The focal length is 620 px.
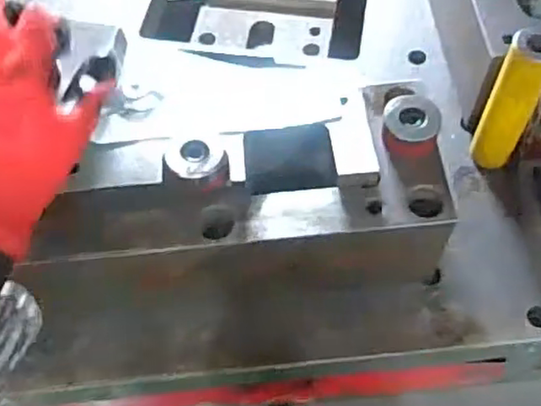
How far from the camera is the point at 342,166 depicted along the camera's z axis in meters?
0.471

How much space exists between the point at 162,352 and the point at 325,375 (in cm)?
15.1

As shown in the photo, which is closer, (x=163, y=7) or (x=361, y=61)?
(x=361, y=61)

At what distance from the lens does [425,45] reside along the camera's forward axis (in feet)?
2.271

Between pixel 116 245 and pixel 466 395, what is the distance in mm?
390

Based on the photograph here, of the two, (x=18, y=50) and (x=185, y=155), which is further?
(x=185, y=155)

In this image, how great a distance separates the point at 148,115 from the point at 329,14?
414 mm

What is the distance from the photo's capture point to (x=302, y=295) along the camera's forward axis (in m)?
0.527

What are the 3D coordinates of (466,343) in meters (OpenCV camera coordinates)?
(0.169, 0.121, 0.521)

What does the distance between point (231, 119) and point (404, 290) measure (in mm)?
204

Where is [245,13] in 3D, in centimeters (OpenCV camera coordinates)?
(-3.1, -23.8, 81.9)

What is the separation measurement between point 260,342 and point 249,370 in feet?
0.098

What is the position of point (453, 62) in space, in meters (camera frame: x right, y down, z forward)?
(0.189, -0.143, 0.655)

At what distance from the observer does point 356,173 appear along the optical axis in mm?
469

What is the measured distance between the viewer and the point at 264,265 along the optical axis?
0.519 m

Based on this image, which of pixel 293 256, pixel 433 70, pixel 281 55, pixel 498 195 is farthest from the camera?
pixel 281 55

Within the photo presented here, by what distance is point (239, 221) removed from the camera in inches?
18.31

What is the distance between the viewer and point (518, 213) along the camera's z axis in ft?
1.869

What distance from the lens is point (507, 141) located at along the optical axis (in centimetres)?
57.0

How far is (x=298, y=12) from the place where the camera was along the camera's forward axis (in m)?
0.832

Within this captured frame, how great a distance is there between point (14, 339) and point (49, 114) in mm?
128

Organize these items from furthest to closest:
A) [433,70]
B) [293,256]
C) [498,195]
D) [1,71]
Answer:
[433,70], [498,195], [293,256], [1,71]
